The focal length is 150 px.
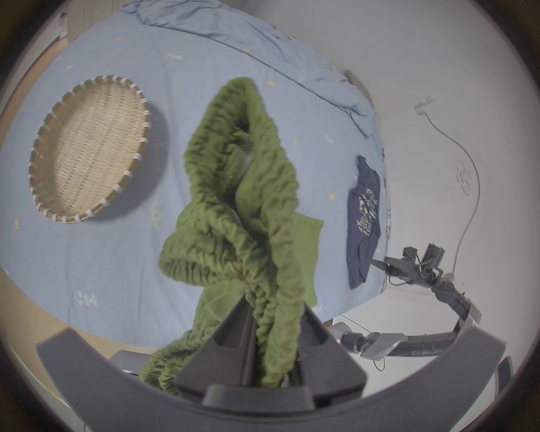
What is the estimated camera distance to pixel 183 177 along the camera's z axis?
0.260 meters

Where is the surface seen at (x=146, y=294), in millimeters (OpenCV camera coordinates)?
(-237, 151, 204)

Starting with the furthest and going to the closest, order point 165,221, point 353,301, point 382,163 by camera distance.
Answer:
1. point 382,163
2. point 353,301
3. point 165,221

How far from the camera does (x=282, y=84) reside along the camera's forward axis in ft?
1.389

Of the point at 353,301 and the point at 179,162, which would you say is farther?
the point at 353,301

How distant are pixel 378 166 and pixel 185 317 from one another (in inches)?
48.10

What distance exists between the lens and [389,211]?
32.12 inches

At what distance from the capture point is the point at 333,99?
564mm

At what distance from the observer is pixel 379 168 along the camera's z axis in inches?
32.42

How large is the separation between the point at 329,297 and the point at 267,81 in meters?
0.787

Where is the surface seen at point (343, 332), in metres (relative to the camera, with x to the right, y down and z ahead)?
(0.288, 0.458, 0.434)

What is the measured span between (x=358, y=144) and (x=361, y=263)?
62.6 cm

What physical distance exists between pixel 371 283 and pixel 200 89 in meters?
1.079

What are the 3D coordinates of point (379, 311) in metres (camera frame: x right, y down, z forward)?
(0.676, 0.589, 0.654)

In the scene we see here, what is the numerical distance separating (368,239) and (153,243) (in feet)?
2.619

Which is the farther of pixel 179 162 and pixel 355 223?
pixel 355 223

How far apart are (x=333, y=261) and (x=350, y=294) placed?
0.727 ft

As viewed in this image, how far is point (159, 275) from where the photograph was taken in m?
0.224

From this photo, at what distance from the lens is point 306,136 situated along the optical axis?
0.454 m

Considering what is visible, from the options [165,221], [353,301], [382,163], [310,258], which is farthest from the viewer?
[382,163]

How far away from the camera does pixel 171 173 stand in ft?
0.813

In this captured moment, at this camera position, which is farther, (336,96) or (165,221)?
(336,96)

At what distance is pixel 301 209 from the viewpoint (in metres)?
0.412
